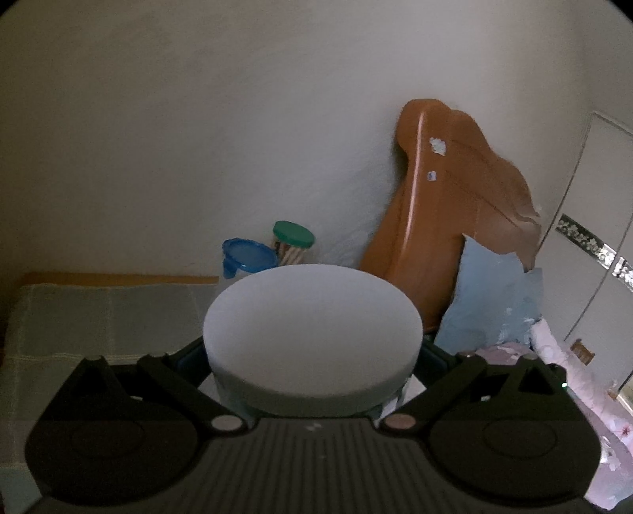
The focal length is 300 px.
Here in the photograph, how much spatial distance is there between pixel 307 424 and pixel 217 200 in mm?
481

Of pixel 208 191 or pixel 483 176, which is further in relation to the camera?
pixel 483 176

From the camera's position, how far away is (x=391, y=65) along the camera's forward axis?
0.51 metres

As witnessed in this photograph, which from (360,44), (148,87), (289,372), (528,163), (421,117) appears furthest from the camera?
(528,163)

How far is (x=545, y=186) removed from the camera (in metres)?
1.60

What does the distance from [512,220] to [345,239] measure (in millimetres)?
914

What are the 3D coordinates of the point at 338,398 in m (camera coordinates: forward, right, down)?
(0.084, 0.008, 0.041)

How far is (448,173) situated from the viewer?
2.069 feet

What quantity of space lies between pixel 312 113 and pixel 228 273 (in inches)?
13.18

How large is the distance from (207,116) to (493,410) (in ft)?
1.56

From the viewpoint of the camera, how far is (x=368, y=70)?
0.49 m

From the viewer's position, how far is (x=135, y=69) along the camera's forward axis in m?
0.29

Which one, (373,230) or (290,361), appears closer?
(290,361)

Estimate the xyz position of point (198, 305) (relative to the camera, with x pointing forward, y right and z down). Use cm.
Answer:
(48.3, -19.6, 6.9)

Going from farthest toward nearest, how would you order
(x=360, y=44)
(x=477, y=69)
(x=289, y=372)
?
(x=477, y=69), (x=360, y=44), (x=289, y=372)

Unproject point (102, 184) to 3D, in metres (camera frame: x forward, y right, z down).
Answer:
(0.355, -0.318, -0.124)

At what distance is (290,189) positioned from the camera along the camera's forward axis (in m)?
0.56

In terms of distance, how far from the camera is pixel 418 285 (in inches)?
26.38

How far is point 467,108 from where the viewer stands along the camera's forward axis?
71.0cm

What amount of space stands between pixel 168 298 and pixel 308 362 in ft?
1.45

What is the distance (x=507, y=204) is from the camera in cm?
100.2

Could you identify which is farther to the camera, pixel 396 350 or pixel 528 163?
pixel 528 163

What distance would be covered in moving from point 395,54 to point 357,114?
0.572ft
